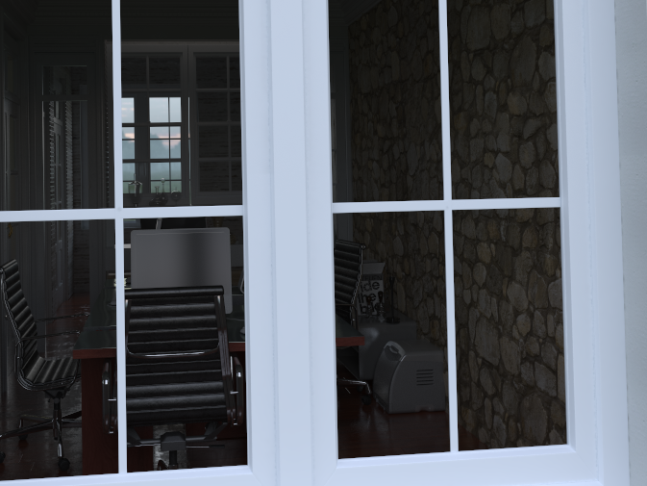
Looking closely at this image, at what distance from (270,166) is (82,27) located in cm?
583

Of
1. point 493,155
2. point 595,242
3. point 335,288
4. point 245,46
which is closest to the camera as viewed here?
point 245,46

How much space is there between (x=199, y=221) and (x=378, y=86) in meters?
1.92

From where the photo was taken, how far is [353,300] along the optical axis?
540 centimetres

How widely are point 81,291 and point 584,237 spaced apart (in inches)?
381

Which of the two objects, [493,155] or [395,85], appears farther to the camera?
[395,85]

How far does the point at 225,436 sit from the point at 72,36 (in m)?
3.90

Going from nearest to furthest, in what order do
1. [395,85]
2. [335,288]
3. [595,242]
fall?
1. [595,242]
2. [335,288]
3. [395,85]

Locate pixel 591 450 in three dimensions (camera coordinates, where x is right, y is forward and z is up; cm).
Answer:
(60, 204, -46)

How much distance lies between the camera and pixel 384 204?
1.93 metres

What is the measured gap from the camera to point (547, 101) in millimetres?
3803

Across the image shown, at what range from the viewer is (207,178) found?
304 inches

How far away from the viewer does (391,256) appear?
6.46 m

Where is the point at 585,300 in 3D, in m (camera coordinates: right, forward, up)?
(0.60, 2.01, -0.13)

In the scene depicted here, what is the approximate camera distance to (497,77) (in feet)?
14.2

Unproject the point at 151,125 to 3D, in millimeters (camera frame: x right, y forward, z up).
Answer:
(-1557, 7571, 1056)

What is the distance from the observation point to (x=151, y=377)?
362cm

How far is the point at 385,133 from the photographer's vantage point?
6.48 m

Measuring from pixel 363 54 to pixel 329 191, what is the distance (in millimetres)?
5324

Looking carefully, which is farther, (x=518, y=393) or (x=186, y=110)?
(x=186, y=110)

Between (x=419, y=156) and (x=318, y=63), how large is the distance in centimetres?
389

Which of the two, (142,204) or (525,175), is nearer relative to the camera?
(525,175)

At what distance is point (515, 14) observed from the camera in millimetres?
4082
